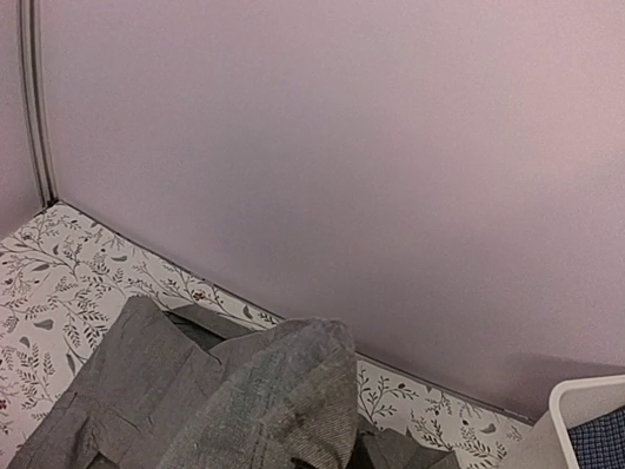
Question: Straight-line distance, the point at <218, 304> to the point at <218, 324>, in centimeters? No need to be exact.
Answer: Roughly 4 cm.

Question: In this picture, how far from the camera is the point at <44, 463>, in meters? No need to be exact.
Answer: Roughly 0.32 m.

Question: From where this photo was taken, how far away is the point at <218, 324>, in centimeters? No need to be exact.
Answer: Roughly 53 cm.

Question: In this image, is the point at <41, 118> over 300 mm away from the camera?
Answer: Yes.

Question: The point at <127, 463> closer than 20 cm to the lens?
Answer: No.

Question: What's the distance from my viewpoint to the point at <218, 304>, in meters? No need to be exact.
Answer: Roughly 0.57 m.

